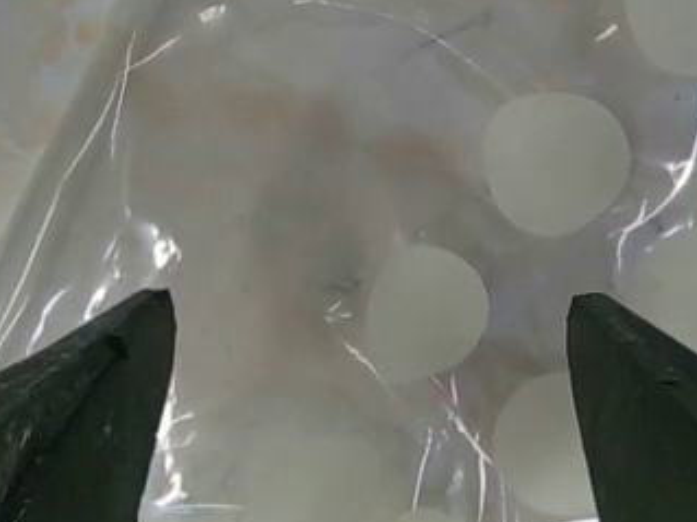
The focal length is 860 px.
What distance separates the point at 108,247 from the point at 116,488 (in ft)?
0.248

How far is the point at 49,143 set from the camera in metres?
0.185

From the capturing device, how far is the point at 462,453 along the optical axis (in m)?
0.186

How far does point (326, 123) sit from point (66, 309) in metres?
0.073

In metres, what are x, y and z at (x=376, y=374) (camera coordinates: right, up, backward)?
(0.006, -0.024, -0.185)

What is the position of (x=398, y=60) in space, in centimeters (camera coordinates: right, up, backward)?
(1.0, 4.0, -16.7)

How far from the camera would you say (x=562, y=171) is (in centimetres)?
16.7

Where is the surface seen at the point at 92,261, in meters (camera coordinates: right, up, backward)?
(-0.055, 0.000, -0.190)

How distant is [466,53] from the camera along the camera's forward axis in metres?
0.164

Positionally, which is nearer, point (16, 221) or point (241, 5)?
point (241, 5)

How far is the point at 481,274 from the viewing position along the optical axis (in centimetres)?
17.5

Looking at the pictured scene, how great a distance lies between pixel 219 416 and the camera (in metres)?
0.194

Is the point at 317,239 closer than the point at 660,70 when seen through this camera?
No

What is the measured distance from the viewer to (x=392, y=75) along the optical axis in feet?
0.551

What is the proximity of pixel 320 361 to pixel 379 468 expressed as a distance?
0.027 meters

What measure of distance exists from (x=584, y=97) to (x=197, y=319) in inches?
3.69

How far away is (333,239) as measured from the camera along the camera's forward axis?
179 millimetres

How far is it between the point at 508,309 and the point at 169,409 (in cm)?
7.9

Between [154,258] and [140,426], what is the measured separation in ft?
0.194

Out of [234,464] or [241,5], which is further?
[234,464]

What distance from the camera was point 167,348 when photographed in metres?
0.153
